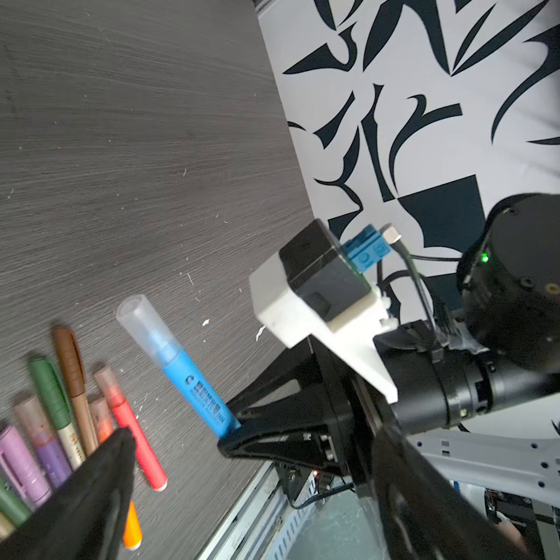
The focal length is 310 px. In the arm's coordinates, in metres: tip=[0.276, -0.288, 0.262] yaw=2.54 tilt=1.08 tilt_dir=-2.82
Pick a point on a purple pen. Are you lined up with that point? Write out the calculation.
Purple pen: at (30, 411)
Where the gripper would land, going straight down: (23, 404)
Offset right in the image ≈ 0.006 m
Offset up in the image ≈ -0.005 m
Image right, in the arm's axes = (cos(yaw), sin(yaw)) = (cos(2.54), sin(2.54)) = (-0.824, 0.566)
Image up, in the arm's axes = (-sin(yaw), cos(yaw)) = (-0.566, -0.824)
Move = offset right · image right + offset up · image up = 0.006 · (-0.824, 0.566) + (-0.005) · (-0.566, -0.824) = (-0.002, 0.008) m
Target = tip + move = (0.276, -0.288) + (-0.002, 0.008) = (0.274, -0.280) m
Length of the move = √((-0.002)² + 0.008²) = 0.008 m
Lined up (within 0.02 m)? 0.008 < 0.02, so yes
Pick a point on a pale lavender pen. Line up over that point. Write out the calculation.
Pale lavender pen: at (11, 450)
Where the gripper would land, going straight down: (23, 404)
Offset right in the image ≈ -0.001 m
Offset up in the image ≈ -0.030 m
Image right, in the arm's axes = (cos(yaw), sin(yaw)) = (cos(2.54), sin(2.54)) = (-0.824, 0.566)
Image up, in the arm's axes = (-sin(yaw), cos(yaw)) = (-0.566, -0.824)
Move = offset right · image right + offset up · image up = -0.001 · (-0.824, 0.566) + (-0.030) · (-0.566, -0.824) = (0.018, 0.024) m
Target = tip + move = (0.276, -0.288) + (0.018, 0.024) = (0.294, -0.264) m
Length of the move = √(0.018² + 0.024²) = 0.030 m
Lined up before moving (within 0.02 m)? 0.030 ≥ 0.02, so no
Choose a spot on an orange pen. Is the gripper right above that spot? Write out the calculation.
Orange pen: at (98, 407)
Where the gripper would land, going straight down: (23, 404)
Offset right in the image ≈ 0.059 m
Offset up in the image ≈ -0.005 m
Image right, in the arm's axes = (cos(yaw), sin(yaw)) = (cos(2.54), sin(2.54)) = (-0.824, 0.566)
Image up, in the arm's axes = (-sin(yaw), cos(yaw)) = (-0.566, -0.824)
Move = offset right · image right + offset up · image up = 0.059 · (-0.824, 0.566) + (-0.005) · (-0.566, -0.824) = (-0.046, 0.038) m
Target = tip + move = (0.276, -0.288) + (-0.046, 0.038) = (0.230, -0.250) m
Length of the move = √((-0.046)² + 0.038²) = 0.060 m
Lined up (within 0.02 m)? 0.060 ≥ 0.02, so no
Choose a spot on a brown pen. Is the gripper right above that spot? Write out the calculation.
Brown pen: at (64, 337)
Where the gripper would land, going straight down: (23, 404)
Offset right in the image ≈ 0.022 m
Offset up in the image ≈ 0.050 m
Image right, in the arm's axes = (cos(yaw), sin(yaw)) = (cos(2.54), sin(2.54)) = (-0.824, 0.566)
Image up, in the arm's axes = (-sin(yaw), cos(yaw)) = (-0.566, -0.824)
Move = offset right · image right + offset up · image up = 0.022 · (-0.824, 0.566) + 0.050 · (-0.566, -0.824) = (-0.046, -0.029) m
Target = tip + move = (0.276, -0.288) + (-0.046, -0.029) = (0.230, -0.317) m
Length of the move = √((-0.046)² + (-0.029)²) = 0.054 m
Lined up (within 0.02 m)? 0.054 ≥ 0.02, so no
